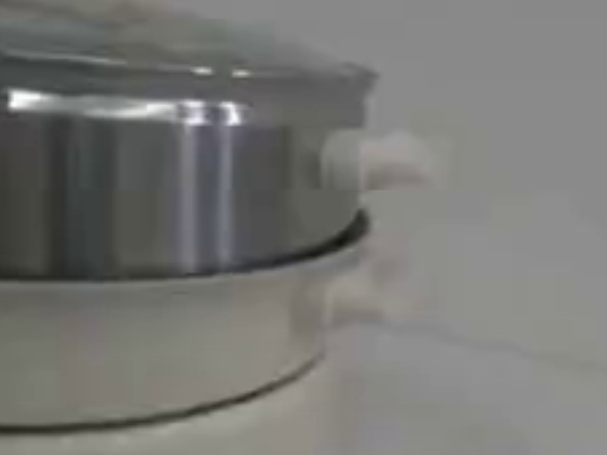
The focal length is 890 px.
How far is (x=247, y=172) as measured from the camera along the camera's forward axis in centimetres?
34.0

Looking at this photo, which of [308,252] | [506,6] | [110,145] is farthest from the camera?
[506,6]

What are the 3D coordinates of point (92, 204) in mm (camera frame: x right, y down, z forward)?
(-69, -7, 316)

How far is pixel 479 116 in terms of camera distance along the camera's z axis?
2.268 feet

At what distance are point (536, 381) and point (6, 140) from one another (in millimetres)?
462

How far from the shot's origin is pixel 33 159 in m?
0.310

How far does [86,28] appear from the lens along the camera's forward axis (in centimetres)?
37.2

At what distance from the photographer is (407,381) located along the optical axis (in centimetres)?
63.8

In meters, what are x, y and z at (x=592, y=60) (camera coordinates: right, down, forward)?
(0.217, -0.126, 0.653)

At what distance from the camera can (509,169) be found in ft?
2.262

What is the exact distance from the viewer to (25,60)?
12.12 inches

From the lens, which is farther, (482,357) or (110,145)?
(482,357)

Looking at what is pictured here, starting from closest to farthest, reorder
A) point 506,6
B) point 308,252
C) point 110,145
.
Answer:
point 110,145 → point 308,252 → point 506,6

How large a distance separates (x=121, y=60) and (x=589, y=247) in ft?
1.523

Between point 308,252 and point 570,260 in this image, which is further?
point 570,260

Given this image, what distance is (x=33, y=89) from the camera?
1.009ft

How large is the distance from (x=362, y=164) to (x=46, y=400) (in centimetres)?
15.1

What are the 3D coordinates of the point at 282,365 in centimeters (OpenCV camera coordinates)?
(-0.8, 5.8, 37.8)

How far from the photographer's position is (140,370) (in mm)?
338

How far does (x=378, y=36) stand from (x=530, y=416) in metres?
0.317

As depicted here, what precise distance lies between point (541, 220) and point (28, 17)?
435 millimetres

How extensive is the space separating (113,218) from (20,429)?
0.085 metres

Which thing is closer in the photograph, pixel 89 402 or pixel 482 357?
pixel 89 402
